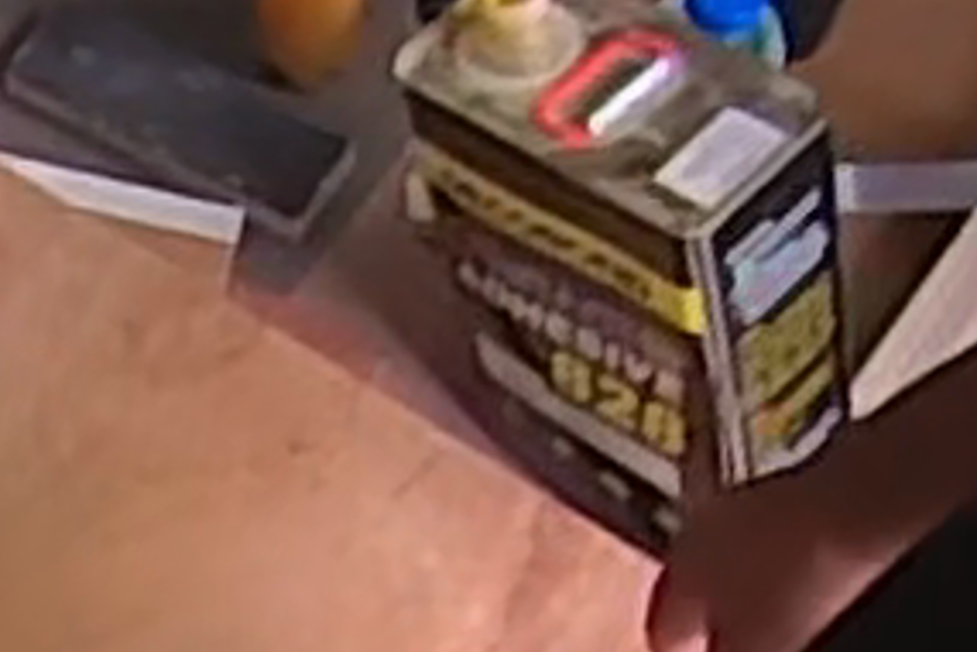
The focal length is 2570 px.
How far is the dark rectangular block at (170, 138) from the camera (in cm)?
128.4
